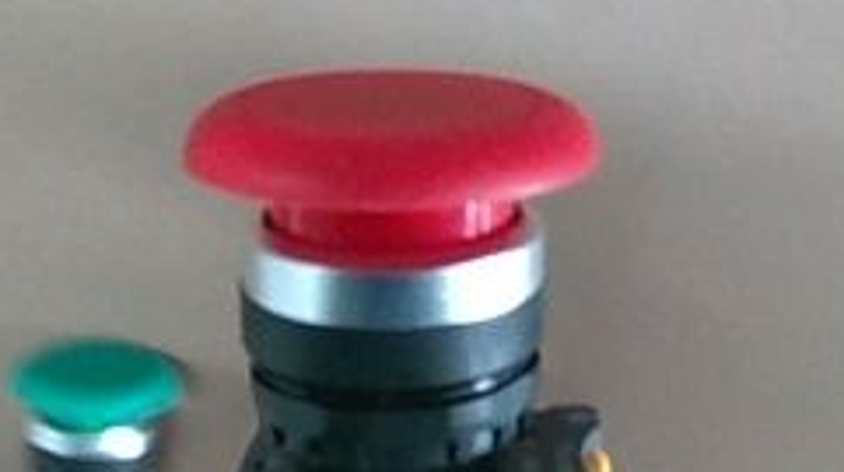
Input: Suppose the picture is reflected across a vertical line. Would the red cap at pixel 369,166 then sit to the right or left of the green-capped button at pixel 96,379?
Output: left
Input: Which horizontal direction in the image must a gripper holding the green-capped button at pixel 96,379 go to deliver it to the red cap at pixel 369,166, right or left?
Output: right
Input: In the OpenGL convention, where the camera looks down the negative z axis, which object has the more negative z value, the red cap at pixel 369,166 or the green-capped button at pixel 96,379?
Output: the green-capped button
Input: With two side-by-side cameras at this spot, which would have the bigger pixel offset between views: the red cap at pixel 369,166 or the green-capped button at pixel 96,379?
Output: the red cap
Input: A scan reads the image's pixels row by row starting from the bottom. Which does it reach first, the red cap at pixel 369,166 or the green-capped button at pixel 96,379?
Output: the green-capped button
